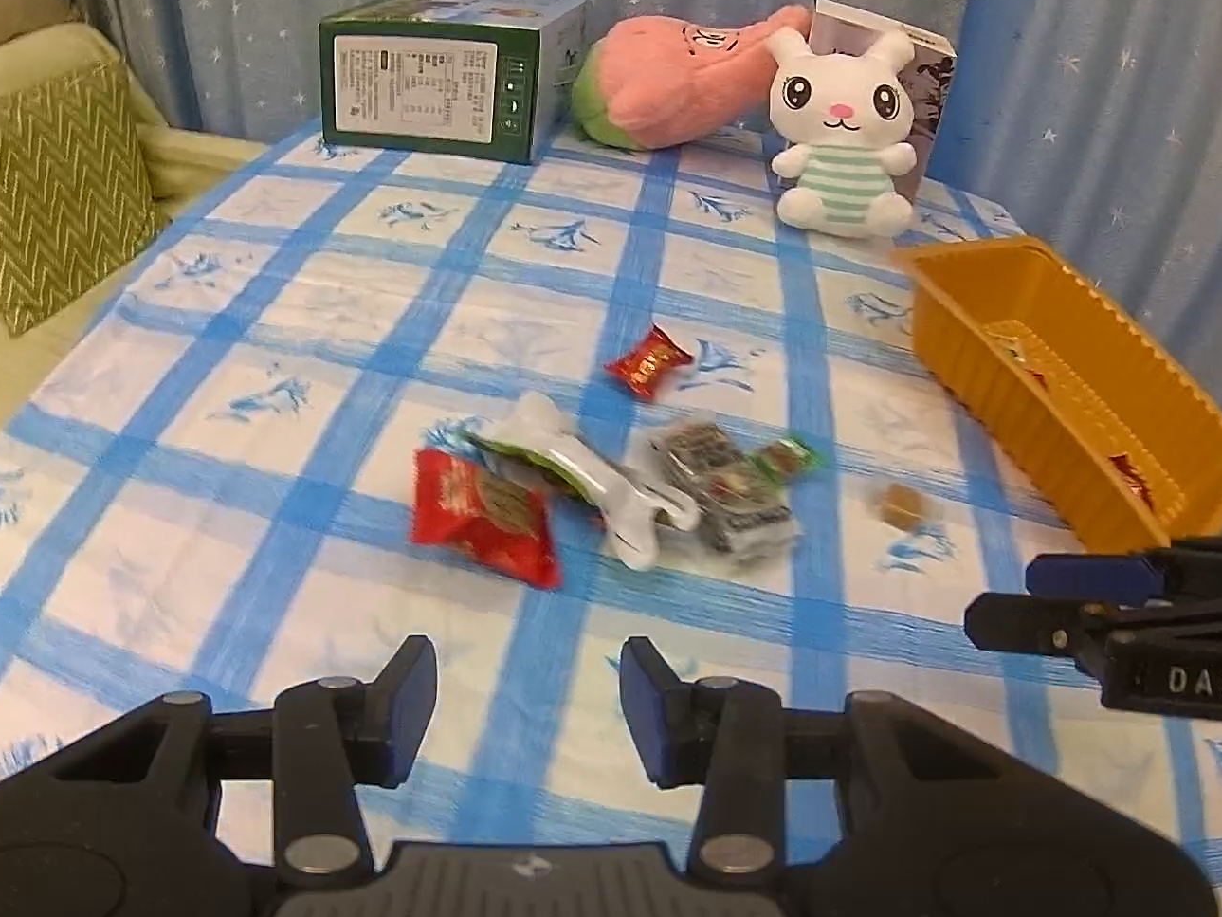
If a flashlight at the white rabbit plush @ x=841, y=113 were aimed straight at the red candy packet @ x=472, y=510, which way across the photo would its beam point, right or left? left
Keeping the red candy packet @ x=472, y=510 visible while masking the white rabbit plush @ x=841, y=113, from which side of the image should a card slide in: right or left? right
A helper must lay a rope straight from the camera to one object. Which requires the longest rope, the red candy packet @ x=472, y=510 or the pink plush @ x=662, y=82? the pink plush
